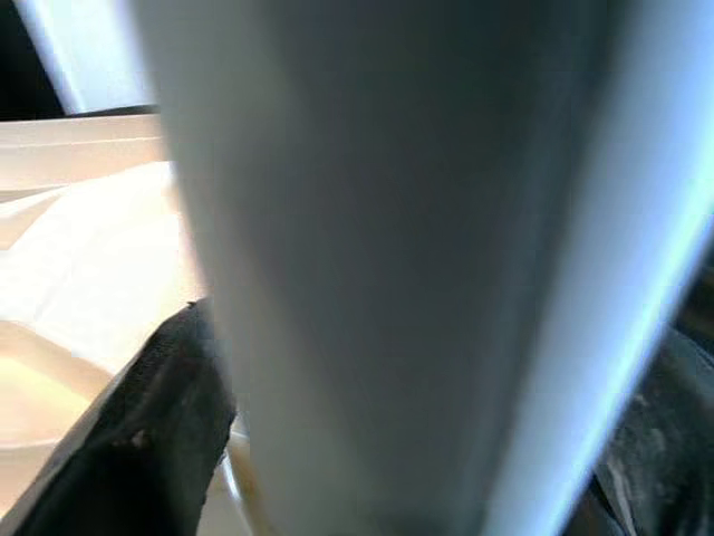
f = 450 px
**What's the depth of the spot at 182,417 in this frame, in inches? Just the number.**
3

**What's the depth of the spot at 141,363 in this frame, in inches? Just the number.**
3

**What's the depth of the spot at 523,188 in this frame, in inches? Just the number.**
2

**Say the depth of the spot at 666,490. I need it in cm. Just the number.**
6

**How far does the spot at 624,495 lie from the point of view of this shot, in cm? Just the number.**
7

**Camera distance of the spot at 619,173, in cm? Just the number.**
6

